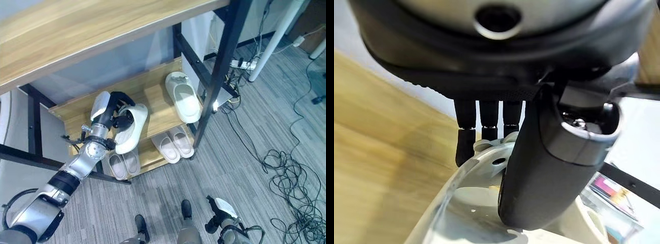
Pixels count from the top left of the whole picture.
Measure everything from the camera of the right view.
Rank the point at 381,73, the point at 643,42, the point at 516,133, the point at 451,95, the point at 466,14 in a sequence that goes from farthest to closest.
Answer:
1. the point at 643,42
2. the point at 381,73
3. the point at 516,133
4. the point at 451,95
5. the point at 466,14

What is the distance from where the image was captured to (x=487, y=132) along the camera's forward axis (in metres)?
0.144

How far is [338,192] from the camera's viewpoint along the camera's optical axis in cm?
12.0

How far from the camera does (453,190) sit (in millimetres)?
79

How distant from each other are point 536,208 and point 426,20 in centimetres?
8.5

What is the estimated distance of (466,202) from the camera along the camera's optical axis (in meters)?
0.100

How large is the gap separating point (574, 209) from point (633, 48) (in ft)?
0.305

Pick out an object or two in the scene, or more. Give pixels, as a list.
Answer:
- slipper [461, 203]

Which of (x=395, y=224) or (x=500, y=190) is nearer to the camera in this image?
(x=500, y=190)

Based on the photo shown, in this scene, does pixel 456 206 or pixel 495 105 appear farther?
pixel 495 105

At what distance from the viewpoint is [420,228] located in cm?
6.7

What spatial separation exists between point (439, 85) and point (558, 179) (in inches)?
2.44

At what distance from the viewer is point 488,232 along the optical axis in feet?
0.292

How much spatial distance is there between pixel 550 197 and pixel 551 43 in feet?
0.205

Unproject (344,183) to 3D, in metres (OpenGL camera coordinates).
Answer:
(-0.135, -0.047, -0.128)

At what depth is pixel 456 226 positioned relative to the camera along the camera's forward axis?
8.1cm

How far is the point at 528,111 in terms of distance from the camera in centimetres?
6.5

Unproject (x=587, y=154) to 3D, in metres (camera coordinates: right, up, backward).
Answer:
(0.029, -0.009, -0.053)
